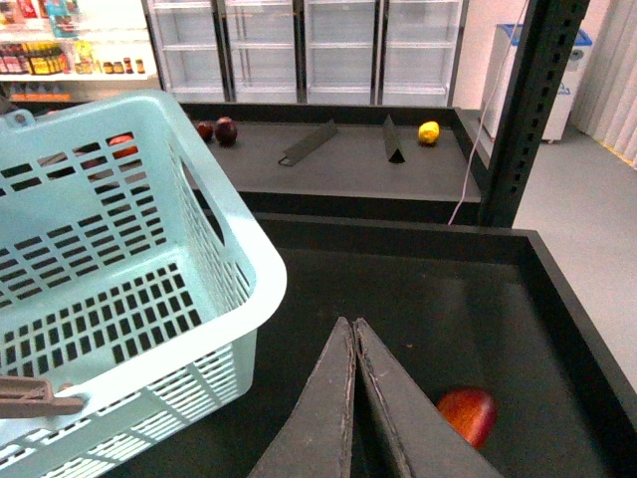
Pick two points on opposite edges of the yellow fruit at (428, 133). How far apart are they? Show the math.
True span ≈ 7.8 cm
Edge pixels: (428, 121), (428, 146)
Span in the image = 146 - 121 = 25 px
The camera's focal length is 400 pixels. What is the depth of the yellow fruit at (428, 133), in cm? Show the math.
Depth = focal length · true span / span in the image = 400 · 7.8 / 25 = 124.8 cm
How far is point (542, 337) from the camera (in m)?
0.624
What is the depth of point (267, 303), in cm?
21.9
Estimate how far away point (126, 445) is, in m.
0.292
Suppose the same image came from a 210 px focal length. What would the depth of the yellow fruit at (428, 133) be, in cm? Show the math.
Depth = focal length · true span / span in the image = 210 · 7.8 / 25 = 65.5 cm
